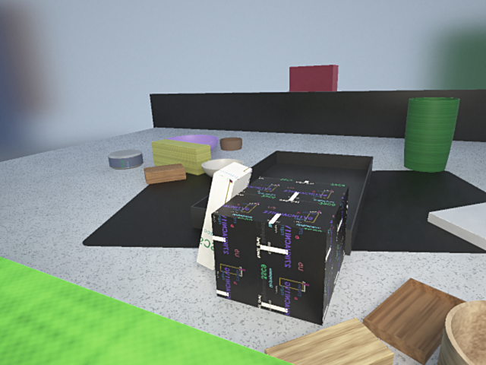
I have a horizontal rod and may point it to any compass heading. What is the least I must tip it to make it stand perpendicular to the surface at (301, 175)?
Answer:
90°
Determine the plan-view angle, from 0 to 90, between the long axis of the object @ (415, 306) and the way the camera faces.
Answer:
51°
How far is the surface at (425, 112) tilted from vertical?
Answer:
0°
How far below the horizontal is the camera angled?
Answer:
18°
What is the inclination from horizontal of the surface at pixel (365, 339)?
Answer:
0°
